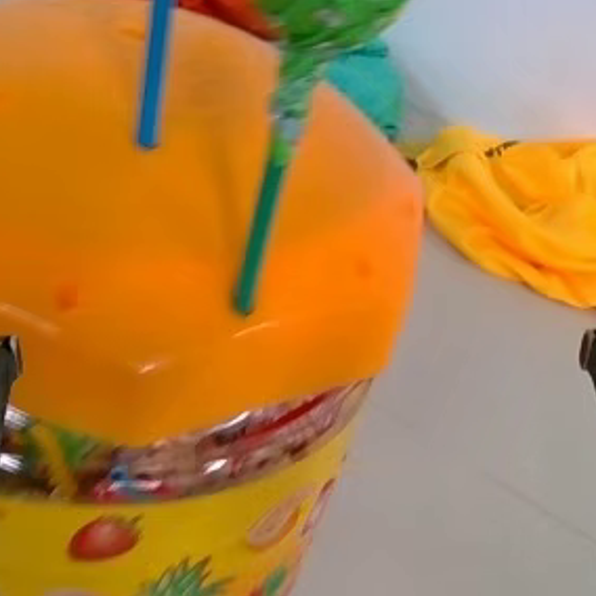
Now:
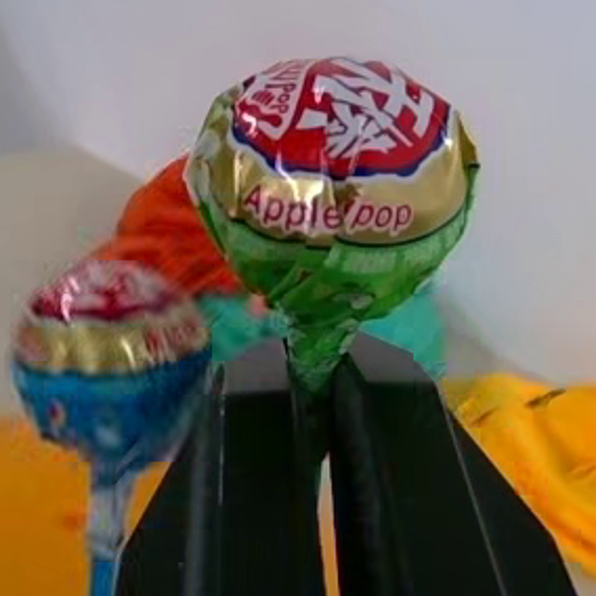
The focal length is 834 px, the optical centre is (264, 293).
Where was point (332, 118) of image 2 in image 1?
moved
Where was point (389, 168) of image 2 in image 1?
moved
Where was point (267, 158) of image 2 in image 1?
moved
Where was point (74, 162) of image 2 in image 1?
out of view
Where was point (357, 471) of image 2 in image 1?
on the gripper
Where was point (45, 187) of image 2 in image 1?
out of view
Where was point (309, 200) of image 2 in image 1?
moved
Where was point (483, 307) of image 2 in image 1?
[438, 71]
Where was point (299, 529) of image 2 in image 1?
on the gripper
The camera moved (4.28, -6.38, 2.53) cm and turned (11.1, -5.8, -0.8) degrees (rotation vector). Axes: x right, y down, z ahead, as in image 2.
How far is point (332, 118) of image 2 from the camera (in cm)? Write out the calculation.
Same point in image 1: it moved, so can't triangulate
Estimated depth ≈ 8.1 cm
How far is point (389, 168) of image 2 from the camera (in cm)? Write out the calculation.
Same point in image 1: it moved, so can't triangulate
Estimated depth ≈ 7.8 cm
